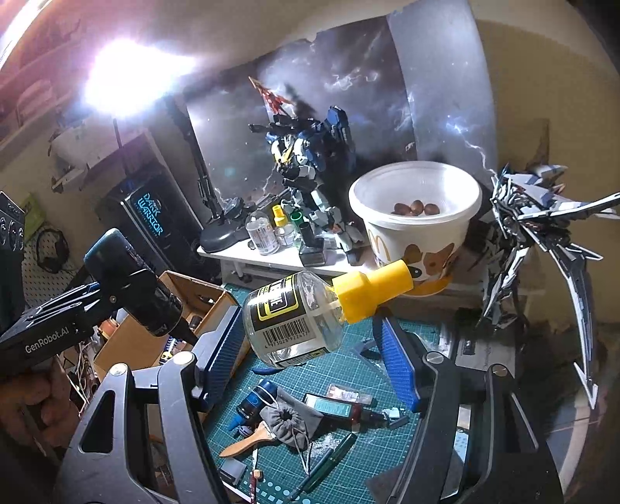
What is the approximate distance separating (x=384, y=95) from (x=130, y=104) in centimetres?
66.0

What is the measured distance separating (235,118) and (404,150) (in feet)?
1.122

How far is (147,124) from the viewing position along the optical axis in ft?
1.854

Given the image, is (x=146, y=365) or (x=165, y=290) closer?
(x=165, y=290)

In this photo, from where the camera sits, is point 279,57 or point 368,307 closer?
point 368,307

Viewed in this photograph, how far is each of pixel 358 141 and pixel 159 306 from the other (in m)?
0.393

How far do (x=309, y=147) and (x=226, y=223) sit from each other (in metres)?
0.376

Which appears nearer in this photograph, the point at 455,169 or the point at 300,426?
the point at 455,169

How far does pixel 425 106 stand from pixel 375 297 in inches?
12.95

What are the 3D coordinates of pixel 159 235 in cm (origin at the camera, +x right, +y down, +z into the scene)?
(-43.8, -4.2, 60.6)

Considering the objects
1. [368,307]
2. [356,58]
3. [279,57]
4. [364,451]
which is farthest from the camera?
[279,57]

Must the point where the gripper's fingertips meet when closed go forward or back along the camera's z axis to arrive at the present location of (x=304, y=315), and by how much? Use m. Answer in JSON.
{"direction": "back", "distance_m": 0.030}

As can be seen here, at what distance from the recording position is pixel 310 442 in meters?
0.304

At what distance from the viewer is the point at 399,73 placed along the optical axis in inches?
11.08

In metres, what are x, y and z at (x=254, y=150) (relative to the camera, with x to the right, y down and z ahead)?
(-0.114, -0.212, 0.473)

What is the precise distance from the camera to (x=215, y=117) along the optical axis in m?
0.422

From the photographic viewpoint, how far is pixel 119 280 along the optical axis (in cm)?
12.3

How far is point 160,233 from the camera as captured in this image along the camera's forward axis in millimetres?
608

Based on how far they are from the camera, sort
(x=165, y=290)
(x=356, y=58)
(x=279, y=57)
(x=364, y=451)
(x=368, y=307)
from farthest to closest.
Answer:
1. (x=279, y=57)
2. (x=356, y=58)
3. (x=364, y=451)
4. (x=165, y=290)
5. (x=368, y=307)

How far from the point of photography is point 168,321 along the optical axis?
0.516 ft

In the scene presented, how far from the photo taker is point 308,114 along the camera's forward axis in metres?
0.401

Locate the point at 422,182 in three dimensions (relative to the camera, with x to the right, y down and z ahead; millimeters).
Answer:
(173, -102, 322)

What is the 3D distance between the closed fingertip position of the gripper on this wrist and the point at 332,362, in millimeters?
347

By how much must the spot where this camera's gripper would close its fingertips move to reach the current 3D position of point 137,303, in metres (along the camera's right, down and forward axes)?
(-0.123, 0.002, 0.007)

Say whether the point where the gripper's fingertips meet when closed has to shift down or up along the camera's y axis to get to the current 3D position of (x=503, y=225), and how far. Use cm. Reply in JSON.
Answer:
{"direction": "up", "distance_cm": 6.2}

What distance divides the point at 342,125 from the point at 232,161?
0.920ft

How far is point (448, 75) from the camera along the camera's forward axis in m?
0.208
